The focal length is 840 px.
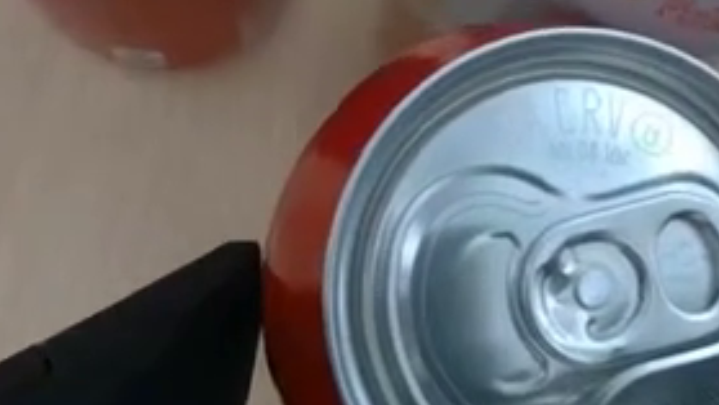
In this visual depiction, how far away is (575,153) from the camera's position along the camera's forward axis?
0.275ft

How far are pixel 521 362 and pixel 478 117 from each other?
0.024m

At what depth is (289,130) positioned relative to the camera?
0.660ft

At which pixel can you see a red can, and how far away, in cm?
(575,305), 8.1 cm

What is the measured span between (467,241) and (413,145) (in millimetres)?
11

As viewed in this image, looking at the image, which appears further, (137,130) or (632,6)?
(137,130)

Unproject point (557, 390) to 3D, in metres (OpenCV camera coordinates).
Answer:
(0.019, 0.018, 0.081)

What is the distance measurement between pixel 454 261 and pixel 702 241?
26mm

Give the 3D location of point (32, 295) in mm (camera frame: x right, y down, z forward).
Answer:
(-71, 20, 194)

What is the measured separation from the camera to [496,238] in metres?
0.082

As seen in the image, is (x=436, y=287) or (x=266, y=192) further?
(x=266, y=192)

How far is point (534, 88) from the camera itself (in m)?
0.084

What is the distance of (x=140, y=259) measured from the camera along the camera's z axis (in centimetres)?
19.7

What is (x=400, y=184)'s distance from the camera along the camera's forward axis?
8.2cm

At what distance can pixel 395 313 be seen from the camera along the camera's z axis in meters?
0.081

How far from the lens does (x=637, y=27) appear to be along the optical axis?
10.0 centimetres

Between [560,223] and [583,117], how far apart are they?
0.012 m
